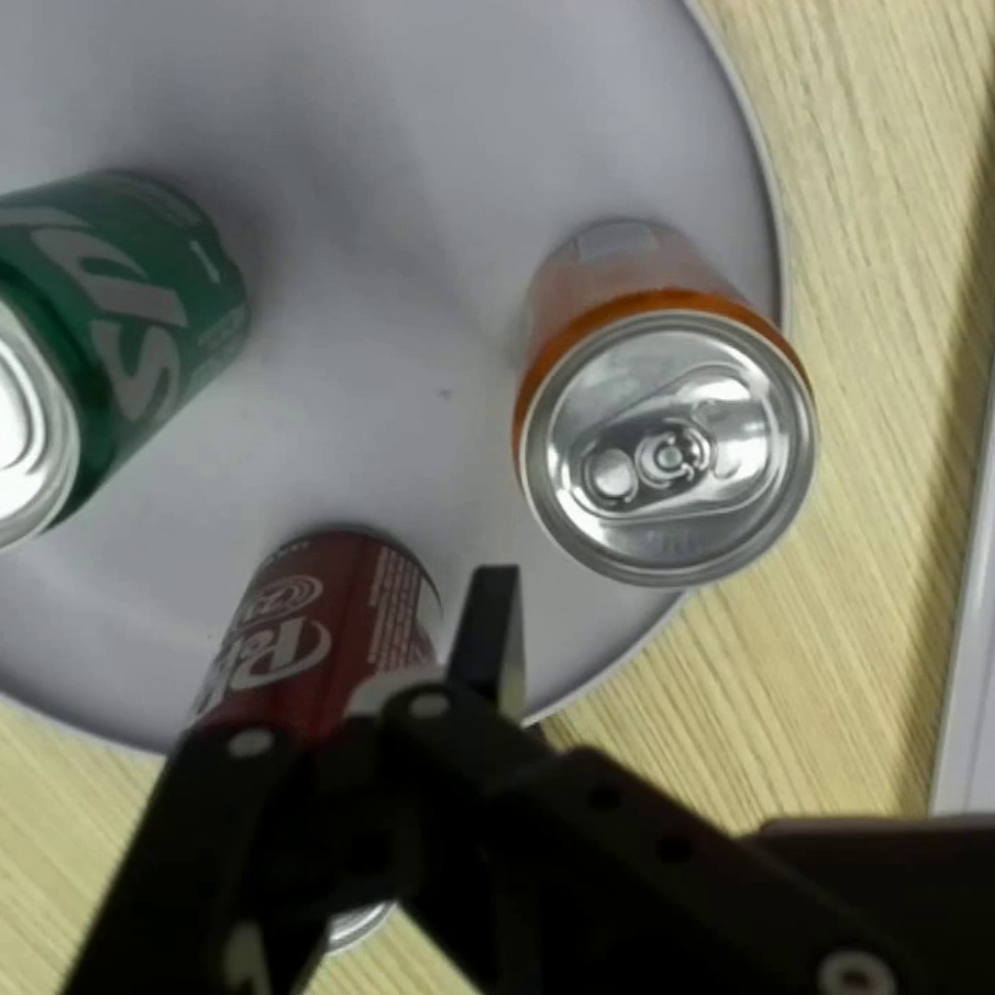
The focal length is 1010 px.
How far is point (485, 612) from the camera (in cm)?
13.9
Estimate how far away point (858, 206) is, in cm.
27.8
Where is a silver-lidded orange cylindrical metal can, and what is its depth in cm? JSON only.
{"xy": [666, 409], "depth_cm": 18.3}
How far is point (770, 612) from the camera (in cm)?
32.4
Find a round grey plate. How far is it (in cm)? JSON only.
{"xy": [402, 136], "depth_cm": 25.7}
